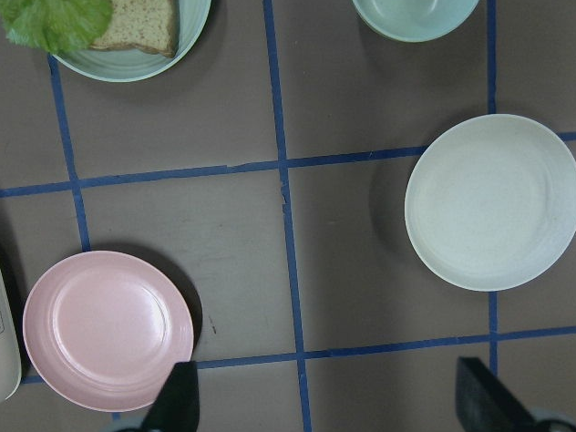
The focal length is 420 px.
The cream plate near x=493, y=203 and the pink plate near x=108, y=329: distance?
49 cm.
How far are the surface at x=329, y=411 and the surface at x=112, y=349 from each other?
29 cm.
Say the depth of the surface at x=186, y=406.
13 cm.
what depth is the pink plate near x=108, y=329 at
53 cm.
